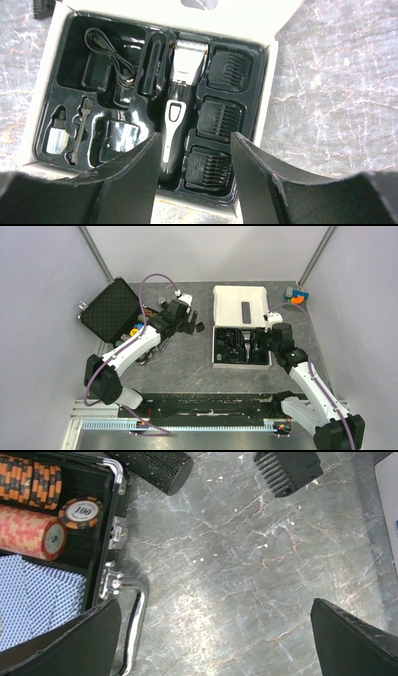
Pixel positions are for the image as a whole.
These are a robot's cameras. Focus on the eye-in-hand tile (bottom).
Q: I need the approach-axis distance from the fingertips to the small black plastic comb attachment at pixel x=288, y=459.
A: I'd say 0.177 m.
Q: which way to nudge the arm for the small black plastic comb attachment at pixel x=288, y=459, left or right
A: Pretty sure it's right.
